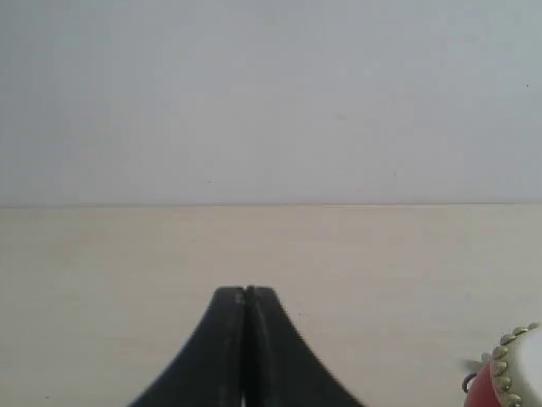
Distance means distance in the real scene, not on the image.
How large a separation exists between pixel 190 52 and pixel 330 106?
18.5 centimetres

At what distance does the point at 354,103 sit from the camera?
64.9 centimetres

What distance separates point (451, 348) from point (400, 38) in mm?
358

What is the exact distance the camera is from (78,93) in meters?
0.605

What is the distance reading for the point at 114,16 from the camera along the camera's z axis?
1.862ft

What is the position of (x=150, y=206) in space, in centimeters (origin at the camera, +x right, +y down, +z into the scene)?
(-16.4, 0.4, 69.4)

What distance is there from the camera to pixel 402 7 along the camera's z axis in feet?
1.965

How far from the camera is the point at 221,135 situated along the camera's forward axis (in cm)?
65.0

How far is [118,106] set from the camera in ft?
2.025

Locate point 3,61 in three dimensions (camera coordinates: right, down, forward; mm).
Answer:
(-308, -164, 578)

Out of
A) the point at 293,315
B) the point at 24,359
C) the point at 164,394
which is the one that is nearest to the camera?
the point at 164,394

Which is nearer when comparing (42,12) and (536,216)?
(42,12)

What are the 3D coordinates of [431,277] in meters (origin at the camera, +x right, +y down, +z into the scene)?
(0.169, 0.078, 0.557)

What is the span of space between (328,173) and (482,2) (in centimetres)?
26.9

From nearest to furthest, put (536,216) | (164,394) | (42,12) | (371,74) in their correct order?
(164,394) → (42,12) → (371,74) → (536,216)

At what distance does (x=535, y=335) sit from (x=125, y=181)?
507mm

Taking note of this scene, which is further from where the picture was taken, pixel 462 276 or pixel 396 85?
pixel 396 85

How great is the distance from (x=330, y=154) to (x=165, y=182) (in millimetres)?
221

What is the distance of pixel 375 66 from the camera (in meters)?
0.628

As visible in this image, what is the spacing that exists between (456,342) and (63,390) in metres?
0.328

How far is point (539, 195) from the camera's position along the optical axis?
2.438 ft

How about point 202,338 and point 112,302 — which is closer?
point 202,338

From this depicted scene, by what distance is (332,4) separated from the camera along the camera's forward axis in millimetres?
588
